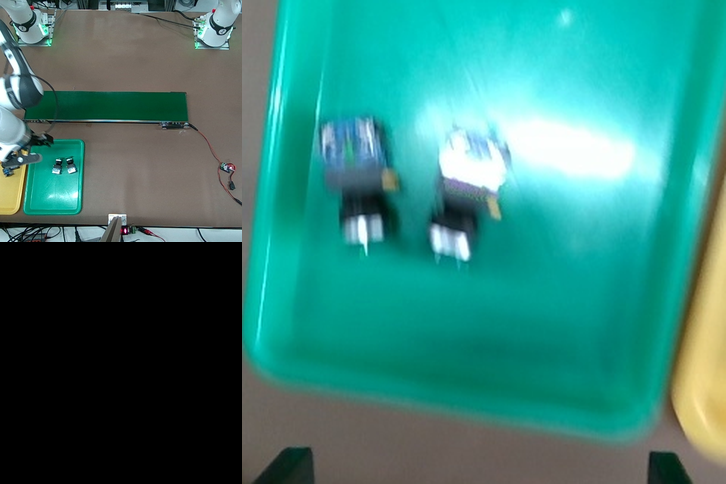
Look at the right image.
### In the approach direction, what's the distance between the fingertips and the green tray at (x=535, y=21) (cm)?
Around 19.0 cm forward.

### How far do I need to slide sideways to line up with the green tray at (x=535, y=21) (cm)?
That's 1.9 cm to the right.

